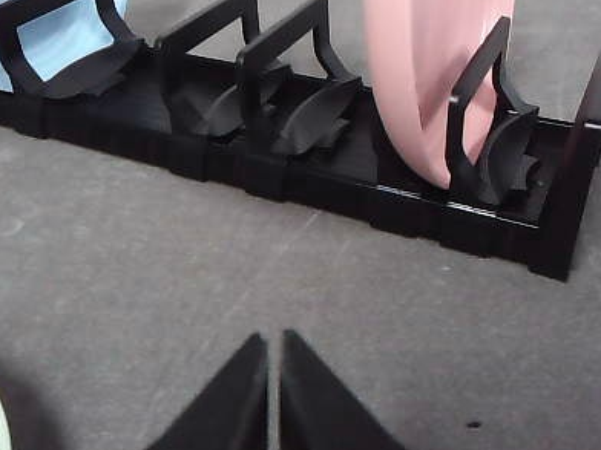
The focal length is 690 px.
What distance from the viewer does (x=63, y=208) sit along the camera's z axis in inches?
14.40

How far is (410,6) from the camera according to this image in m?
0.250

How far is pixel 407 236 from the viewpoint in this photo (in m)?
0.345

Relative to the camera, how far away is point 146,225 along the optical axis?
353 mm

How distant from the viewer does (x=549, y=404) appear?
10.36 inches

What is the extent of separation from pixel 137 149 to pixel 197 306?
0.434ft

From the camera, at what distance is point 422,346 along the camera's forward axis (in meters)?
0.286

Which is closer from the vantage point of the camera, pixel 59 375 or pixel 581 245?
pixel 59 375

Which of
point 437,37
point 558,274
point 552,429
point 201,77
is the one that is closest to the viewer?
point 552,429

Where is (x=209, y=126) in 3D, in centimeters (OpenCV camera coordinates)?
(-5.0, -5.5, 37.9)

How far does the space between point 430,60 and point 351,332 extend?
15.5cm

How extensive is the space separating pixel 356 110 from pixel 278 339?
0.628ft

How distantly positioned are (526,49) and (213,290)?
0.341 meters

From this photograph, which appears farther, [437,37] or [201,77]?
[201,77]

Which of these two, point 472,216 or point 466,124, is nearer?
point 472,216

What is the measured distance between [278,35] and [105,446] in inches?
8.84

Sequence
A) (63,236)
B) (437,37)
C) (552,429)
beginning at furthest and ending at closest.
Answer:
1. (437,37)
2. (63,236)
3. (552,429)

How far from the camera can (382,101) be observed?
0.284 m

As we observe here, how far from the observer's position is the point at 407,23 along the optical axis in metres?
0.253

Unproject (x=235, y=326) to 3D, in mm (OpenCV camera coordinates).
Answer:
(-28, 43, 296)

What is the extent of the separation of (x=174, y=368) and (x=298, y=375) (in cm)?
18.1

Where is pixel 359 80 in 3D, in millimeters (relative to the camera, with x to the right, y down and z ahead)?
(37, -91, 433)

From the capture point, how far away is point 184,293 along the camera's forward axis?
31.2 cm
